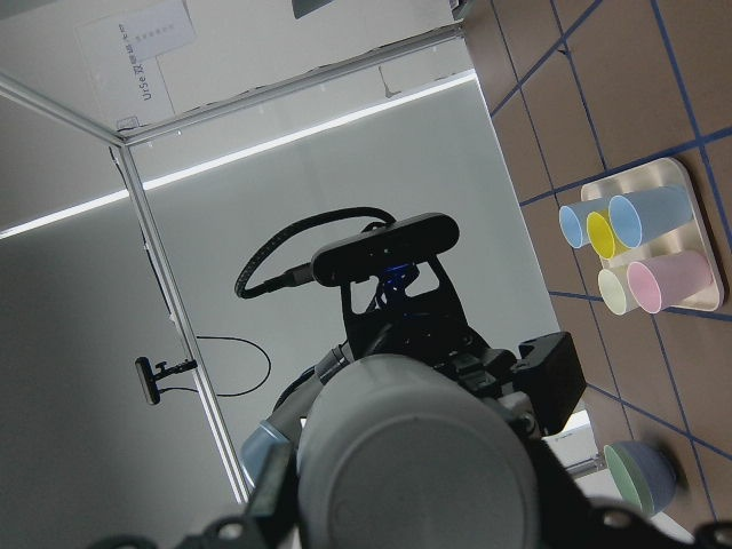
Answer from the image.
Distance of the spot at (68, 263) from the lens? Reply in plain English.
About 2.33 m.
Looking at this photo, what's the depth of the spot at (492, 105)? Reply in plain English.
It's about 1.34 m away.
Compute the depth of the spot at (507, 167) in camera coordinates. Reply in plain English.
Roughly 1.38 m from the viewpoint.
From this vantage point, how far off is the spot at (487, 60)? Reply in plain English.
About 1.26 m.
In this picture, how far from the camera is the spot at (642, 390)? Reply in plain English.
Roughly 1.05 m from the viewpoint.
